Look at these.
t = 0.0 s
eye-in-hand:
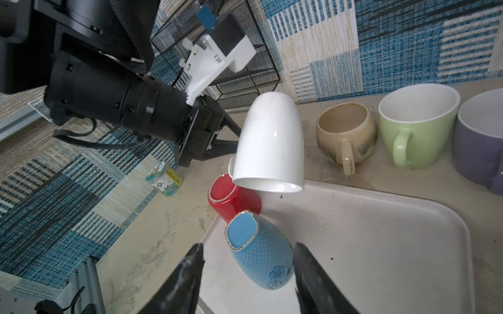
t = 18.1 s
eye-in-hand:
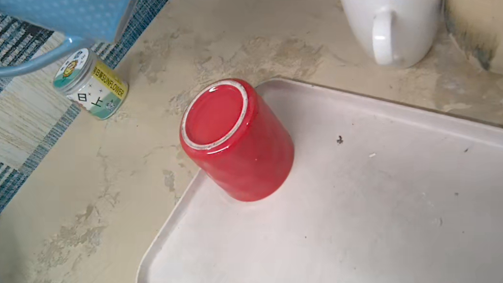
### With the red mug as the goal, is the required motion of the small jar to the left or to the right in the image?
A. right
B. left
A. right

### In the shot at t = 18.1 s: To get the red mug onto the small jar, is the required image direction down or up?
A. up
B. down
A. up

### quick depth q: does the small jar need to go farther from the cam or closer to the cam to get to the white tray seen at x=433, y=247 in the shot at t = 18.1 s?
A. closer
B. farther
A. closer

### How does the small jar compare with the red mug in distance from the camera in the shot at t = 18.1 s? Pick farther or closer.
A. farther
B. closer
A. farther

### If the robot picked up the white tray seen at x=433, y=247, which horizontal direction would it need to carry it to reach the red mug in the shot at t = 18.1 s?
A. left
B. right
A. left

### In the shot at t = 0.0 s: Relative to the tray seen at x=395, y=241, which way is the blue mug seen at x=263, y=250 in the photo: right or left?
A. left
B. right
A. left

